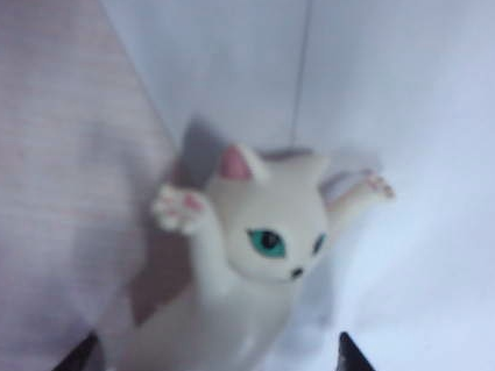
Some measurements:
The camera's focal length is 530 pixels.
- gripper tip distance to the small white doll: 35 mm
